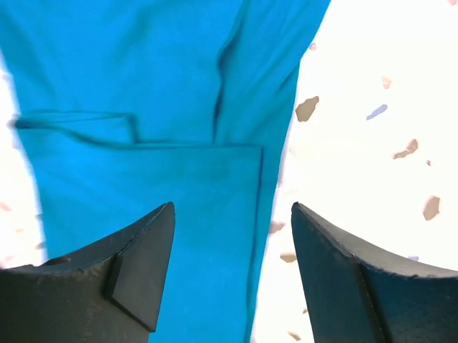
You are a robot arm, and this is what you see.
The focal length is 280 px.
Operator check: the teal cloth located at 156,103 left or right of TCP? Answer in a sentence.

To reach the teal cloth located at 156,103, the hand has to go left.

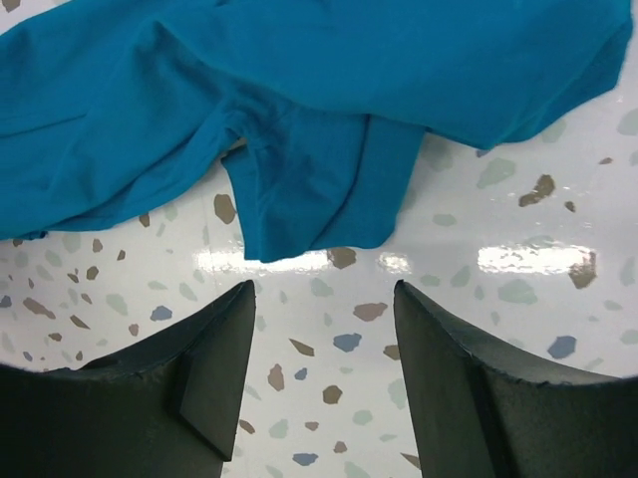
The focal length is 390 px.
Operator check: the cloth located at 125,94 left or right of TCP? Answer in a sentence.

To reach the cloth located at 125,94, the hand has to go left.

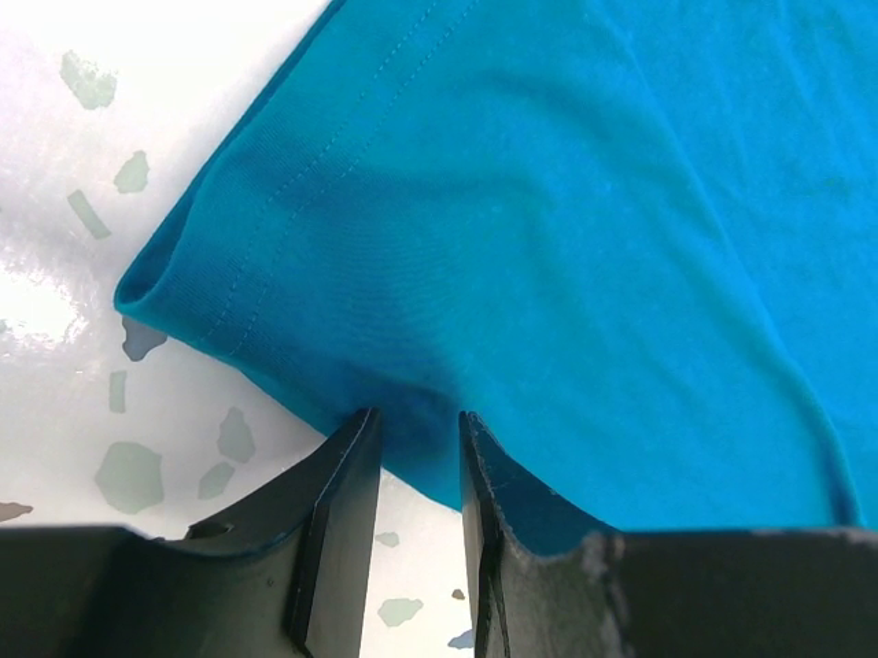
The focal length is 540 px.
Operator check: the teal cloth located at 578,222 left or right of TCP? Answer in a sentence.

To reach the teal cloth located at 578,222, the hand has to go right.

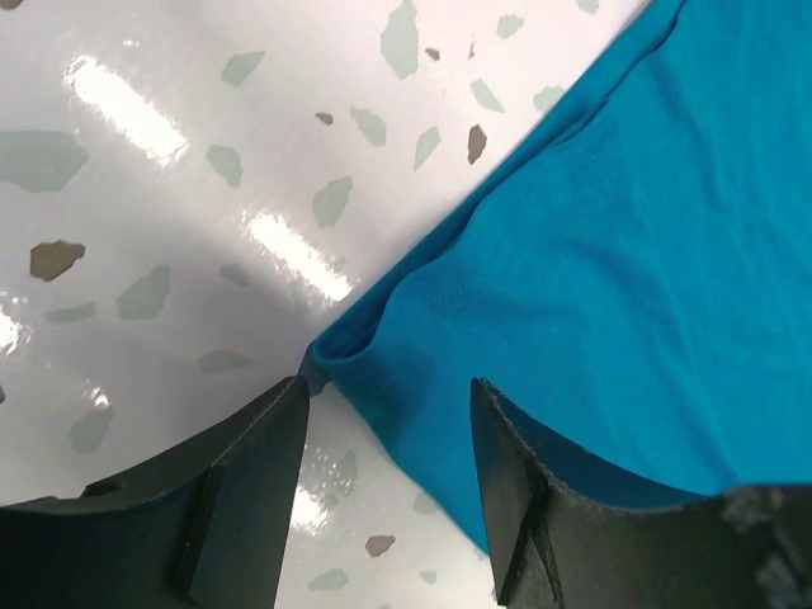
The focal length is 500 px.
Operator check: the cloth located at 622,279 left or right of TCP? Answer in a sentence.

To reach the cloth located at 622,279, the hand has to go right.

